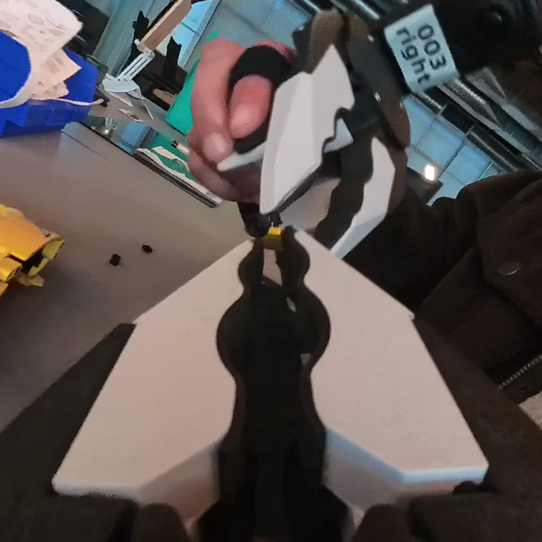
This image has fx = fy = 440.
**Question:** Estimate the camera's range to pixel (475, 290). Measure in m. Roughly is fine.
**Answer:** 0.33 m

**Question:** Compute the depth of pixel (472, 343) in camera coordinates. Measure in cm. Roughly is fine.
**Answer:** 30 cm

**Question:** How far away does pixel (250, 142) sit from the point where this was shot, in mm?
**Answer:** 184 mm

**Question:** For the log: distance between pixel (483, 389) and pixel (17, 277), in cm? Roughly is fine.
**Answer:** 29 cm

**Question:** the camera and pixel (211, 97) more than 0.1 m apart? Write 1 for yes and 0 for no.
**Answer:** 1

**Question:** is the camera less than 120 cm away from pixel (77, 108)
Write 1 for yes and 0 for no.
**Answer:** 1

